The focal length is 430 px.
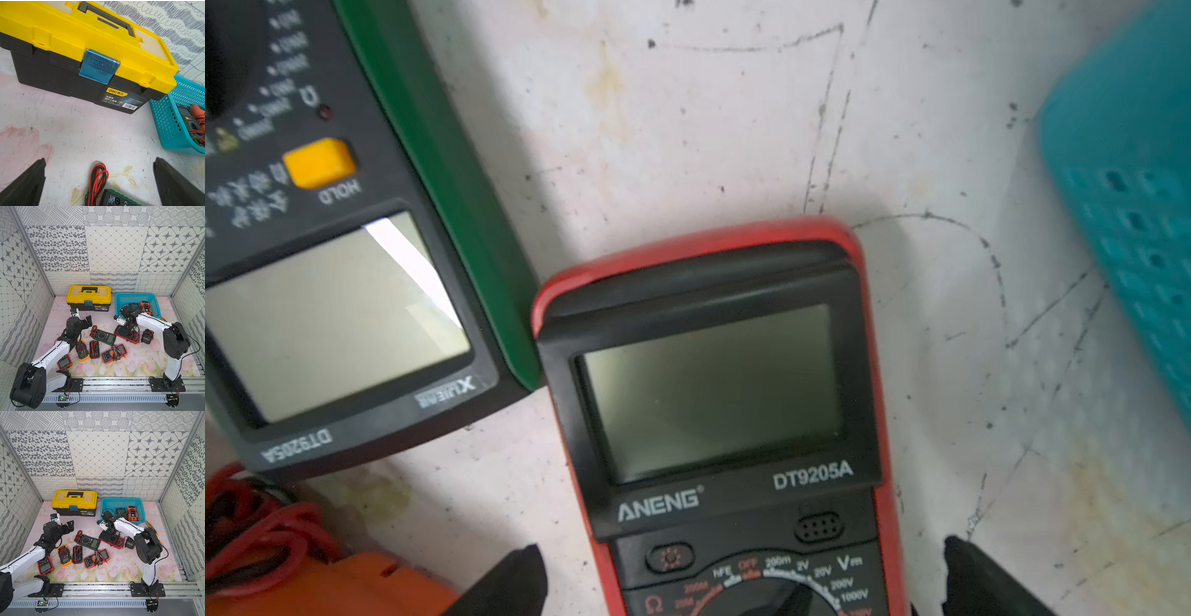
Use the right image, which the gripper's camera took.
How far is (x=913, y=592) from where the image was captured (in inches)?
5.73

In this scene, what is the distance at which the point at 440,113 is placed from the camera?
122 millimetres

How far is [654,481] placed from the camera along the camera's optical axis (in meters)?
0.108

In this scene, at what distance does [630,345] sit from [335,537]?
0.141 m

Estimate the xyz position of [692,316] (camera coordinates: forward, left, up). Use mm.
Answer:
(101, 1, -2)

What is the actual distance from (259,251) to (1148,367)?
0.840ft

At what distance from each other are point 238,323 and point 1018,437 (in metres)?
0.228

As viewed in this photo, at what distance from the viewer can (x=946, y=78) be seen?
120mm

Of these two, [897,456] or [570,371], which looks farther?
[897,456]

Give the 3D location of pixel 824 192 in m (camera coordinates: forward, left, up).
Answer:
(0.127, -0.038, 0.032)

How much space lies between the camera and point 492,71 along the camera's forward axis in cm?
13.0

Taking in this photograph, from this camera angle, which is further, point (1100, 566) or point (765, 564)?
point (1100, 566)

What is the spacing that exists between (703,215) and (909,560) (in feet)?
0.440

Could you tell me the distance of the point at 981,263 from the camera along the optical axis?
0.127 m

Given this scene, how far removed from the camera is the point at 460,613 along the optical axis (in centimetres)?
7.6

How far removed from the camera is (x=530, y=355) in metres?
0.121

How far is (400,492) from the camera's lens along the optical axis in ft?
0.506

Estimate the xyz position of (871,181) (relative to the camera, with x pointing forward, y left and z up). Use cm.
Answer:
(12.6, -5.3, 3.5)

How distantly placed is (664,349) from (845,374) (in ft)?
0.145

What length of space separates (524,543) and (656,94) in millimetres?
146

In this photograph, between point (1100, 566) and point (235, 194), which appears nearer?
point (235, 194)
